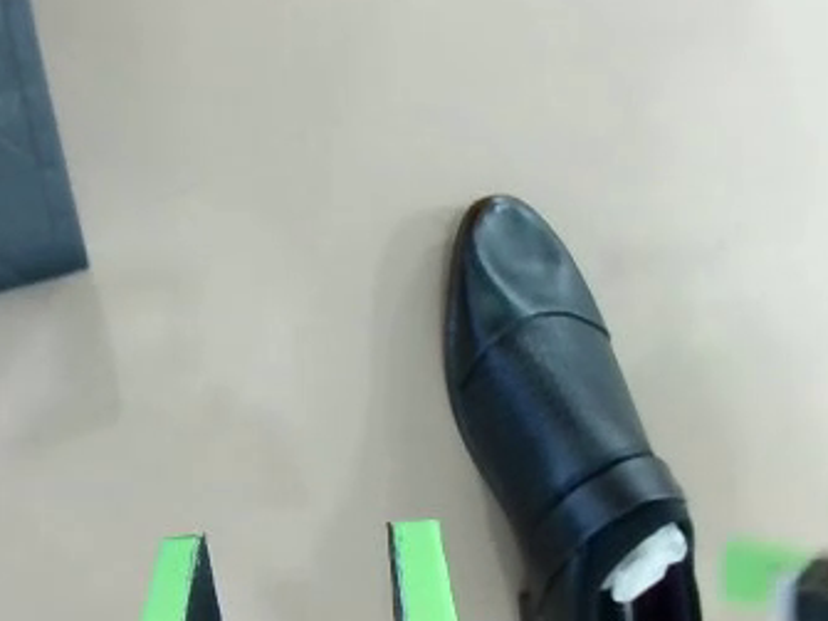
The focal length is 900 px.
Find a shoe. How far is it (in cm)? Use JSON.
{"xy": [542, 404], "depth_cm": 39.0}
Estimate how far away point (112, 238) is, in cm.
40.2
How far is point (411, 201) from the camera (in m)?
0.44
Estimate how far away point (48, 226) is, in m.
0.33
